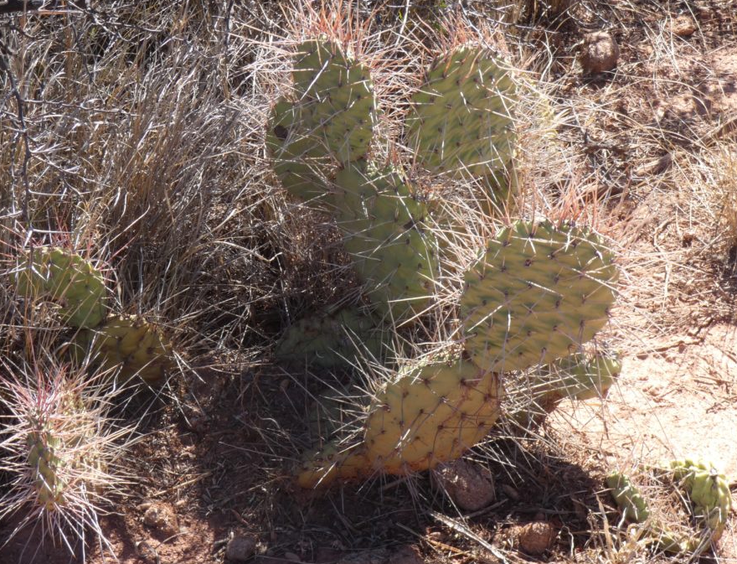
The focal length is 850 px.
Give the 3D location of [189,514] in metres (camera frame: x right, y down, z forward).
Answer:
(-0.49, 0.63, 2.32)

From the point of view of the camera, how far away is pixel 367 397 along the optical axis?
7.85ft

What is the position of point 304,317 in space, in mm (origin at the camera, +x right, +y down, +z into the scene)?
(-209, 115, 2781)

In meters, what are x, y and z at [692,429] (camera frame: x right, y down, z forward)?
(1.00, 0.46, 2.67)

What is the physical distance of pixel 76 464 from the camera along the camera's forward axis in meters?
2.04

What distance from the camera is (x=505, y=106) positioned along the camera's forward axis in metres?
2.43

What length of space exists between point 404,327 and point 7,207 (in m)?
1.19

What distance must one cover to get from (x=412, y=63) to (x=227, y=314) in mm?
1004

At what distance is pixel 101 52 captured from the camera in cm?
328

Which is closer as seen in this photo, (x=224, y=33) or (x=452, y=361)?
(x=452, y=361)

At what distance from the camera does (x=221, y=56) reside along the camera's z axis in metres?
2.81

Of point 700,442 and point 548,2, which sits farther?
point 548,2

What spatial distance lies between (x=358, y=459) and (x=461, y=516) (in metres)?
0.32

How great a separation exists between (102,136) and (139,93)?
210 millimetres

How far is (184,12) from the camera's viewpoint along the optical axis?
298 cm

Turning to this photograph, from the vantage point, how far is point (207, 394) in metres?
2.59

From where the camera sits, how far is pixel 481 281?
193 cm

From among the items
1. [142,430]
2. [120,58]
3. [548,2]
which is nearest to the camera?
[142,430]

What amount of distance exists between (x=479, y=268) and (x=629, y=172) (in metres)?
1.98

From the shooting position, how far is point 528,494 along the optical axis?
243 centimetres

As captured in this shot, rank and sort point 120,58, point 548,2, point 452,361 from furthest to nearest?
point 548,2
point 120,58
point 452,361

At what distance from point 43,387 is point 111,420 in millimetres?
407

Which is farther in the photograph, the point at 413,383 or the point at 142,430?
the point at 142,430
